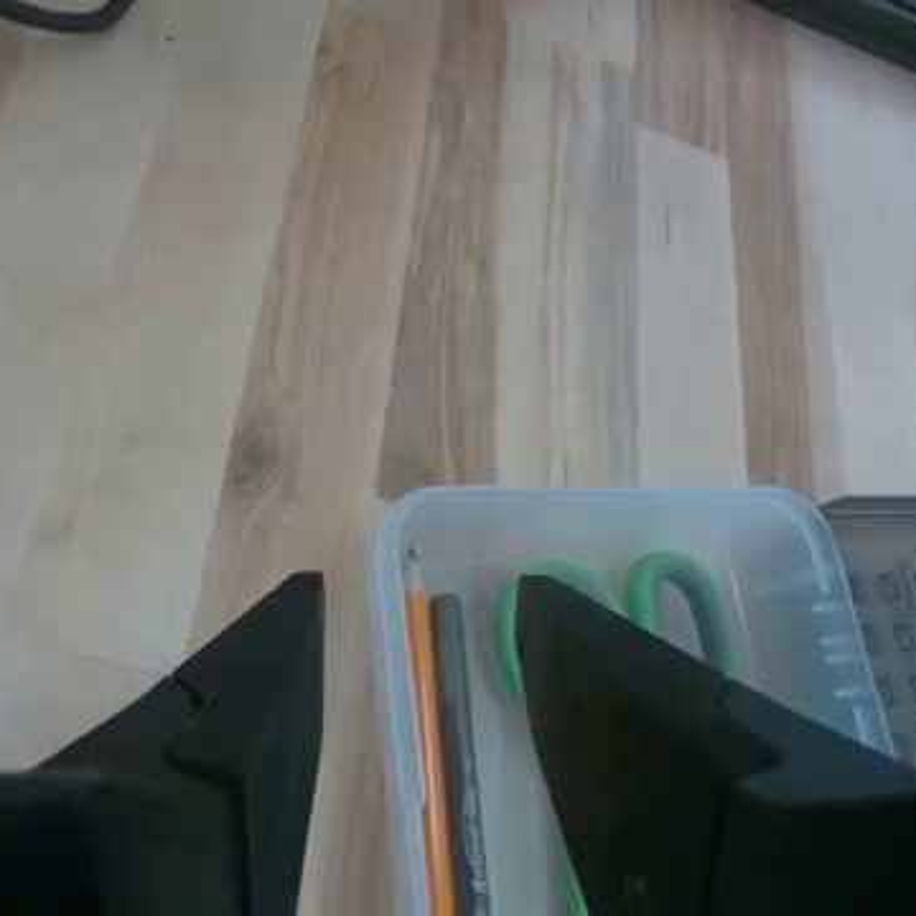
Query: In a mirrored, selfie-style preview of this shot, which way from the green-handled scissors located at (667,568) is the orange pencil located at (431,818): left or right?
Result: Right
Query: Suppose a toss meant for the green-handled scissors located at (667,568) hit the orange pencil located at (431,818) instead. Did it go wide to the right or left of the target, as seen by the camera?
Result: Left
